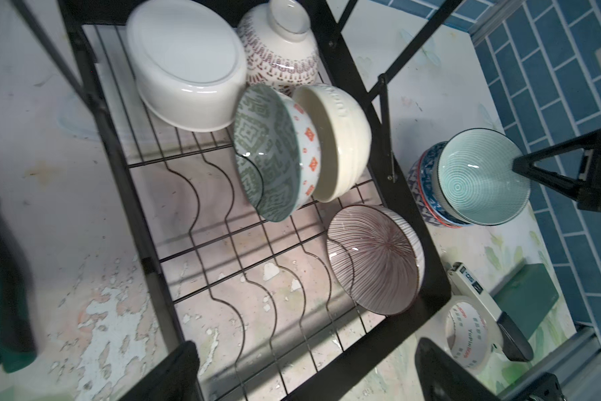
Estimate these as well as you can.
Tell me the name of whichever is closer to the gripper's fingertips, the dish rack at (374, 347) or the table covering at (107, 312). dish rack
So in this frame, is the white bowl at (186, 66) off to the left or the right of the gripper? left
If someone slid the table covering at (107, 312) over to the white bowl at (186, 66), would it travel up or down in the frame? up
